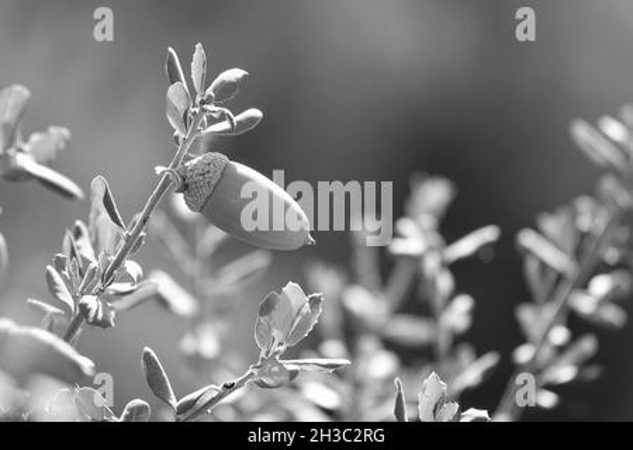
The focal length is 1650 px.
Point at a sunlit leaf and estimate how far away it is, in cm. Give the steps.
Pixel: (104, 218)
Endpoints: (99, 176), (109, 253)
Span in the image = sqrt((109 - 99)**2 + (253 - 176)**2) = 78 px
Physical span ~ 1.4 cm
Distance = focal length * physical span / span in the image = 1650 * 1.4 / 78 = 29.6 cm
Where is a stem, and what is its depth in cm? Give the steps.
Pixel: (142, 221)
Endpoints: (69, 339), (201, 108)
Span in the image = sqrt((201 - 69)**2 + (339 - 108)**2) = 266 px
Physical span ~ 4.6 cm
Distance = focal length * physical span / span in the image = 1650 * 4.6 / 266 = 28.5 cm
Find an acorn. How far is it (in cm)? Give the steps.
Pixel: (244, 203)
Endpoints: (180, 168), (312, 243)
Span in the image = sqrt((312 - 180)**2 + (243 - 168)**2) = 152 px
Physical span ~ 2.8 cm
Distance = focal length * physical span / span in the image = 1650 * 2.8 / 152 = 30.4 cm
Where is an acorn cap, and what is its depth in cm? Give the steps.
Pixel: (201, 177)
Endpoints: (187, 206), (214, 153)
Span in the image = sqrt((214 - 187)**2 + (206 - 153)**2) = 59 px
Physical span ~ 1.0 cm
Distance = focal length * physical span / span in the image = 1650 * 1.0 / 59 = 28.0 cm
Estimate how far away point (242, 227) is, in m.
0.300
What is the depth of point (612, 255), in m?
0.398
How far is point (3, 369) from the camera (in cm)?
25.0
